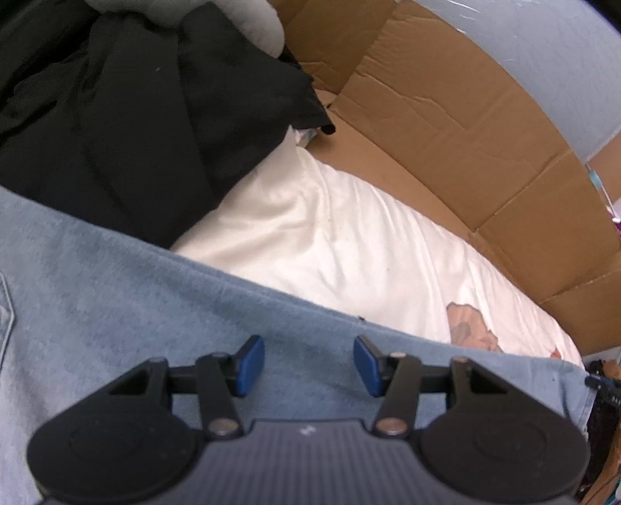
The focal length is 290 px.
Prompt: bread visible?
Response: No.

Prompt: Give the pixel coordinates of the pale blue denim jeans. Answer 'skip' if you can't see it.
Response: (x=155, y=303)

